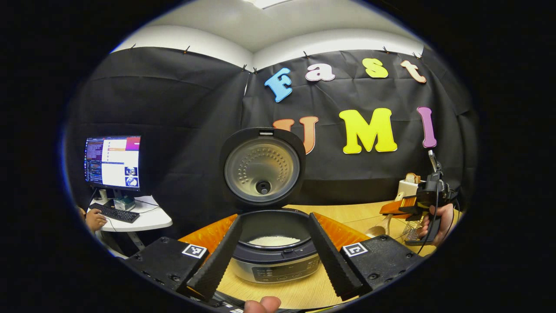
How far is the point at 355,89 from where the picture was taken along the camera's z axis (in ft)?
2.15

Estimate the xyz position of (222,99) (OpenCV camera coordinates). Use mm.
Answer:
(-418, -511, 919)

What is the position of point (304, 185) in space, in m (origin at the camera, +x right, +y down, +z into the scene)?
(0.169, 0.191, 0.802)

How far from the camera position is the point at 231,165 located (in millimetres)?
305

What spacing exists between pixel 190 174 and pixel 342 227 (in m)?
0.93

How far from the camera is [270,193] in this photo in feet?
1.17

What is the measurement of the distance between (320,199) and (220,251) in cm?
78.8

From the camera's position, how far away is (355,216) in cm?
50.5

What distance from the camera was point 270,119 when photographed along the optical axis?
94.8 cm

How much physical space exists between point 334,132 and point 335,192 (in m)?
0.40

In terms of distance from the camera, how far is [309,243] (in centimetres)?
18.4

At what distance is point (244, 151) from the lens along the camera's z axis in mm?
304

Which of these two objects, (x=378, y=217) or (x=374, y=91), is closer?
(x=378, y=217)

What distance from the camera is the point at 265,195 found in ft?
1.16

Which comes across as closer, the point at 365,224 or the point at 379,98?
the point at 365,224

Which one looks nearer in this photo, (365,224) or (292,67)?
(365,224)

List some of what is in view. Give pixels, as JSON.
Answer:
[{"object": "little white rice", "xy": [273, 241]}]

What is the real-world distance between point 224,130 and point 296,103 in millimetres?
566
